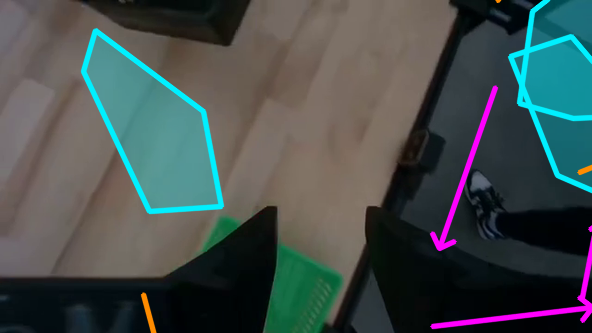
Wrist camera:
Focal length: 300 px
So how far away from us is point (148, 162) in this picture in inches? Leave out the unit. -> 14.4
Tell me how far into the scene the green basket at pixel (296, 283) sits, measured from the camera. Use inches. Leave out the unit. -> 14.9
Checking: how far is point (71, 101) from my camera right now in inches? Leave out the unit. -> 14.1
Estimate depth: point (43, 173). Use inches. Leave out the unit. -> 13.7
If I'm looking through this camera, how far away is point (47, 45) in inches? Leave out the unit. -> 14.1
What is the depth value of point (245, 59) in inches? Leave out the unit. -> 15.3
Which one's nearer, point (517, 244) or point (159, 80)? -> point (159, 80)
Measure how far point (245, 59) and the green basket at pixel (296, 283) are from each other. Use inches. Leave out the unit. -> 11.6
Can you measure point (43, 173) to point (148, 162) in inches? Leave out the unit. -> 4.6
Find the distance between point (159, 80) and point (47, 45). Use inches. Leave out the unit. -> 5.3
